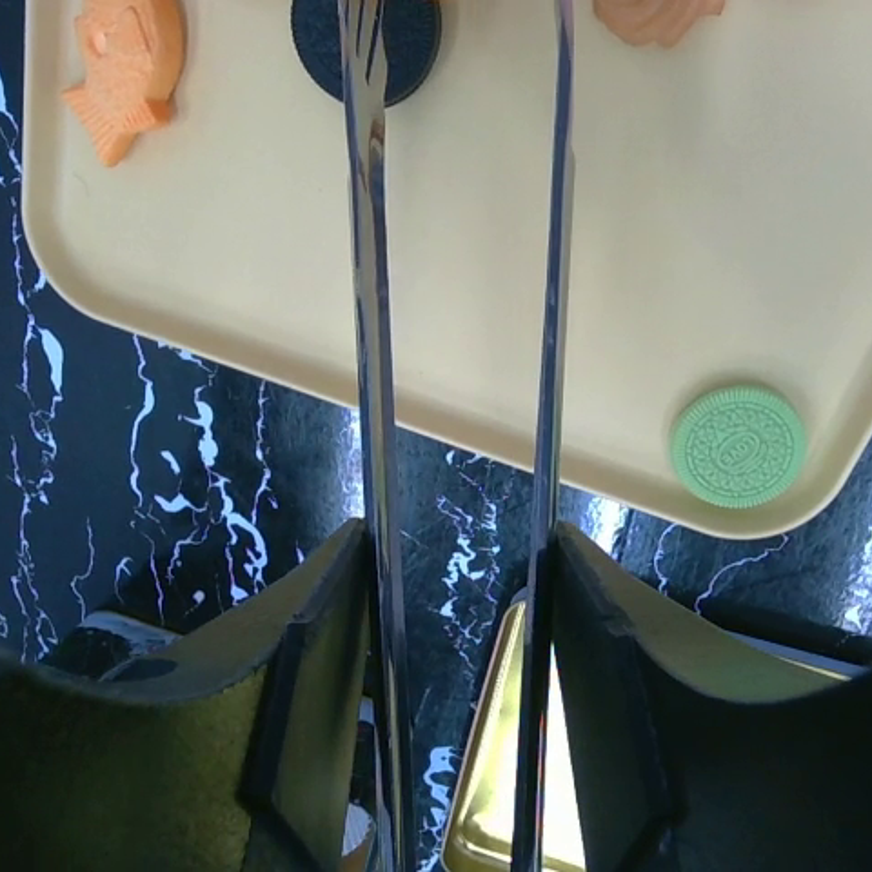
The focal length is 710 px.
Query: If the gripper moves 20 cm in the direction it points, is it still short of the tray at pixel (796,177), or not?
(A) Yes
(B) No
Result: B
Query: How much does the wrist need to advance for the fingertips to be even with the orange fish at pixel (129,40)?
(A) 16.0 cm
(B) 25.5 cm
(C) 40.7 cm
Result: A
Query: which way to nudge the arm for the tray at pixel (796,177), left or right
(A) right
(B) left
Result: A
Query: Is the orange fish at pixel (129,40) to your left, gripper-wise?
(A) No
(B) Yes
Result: B
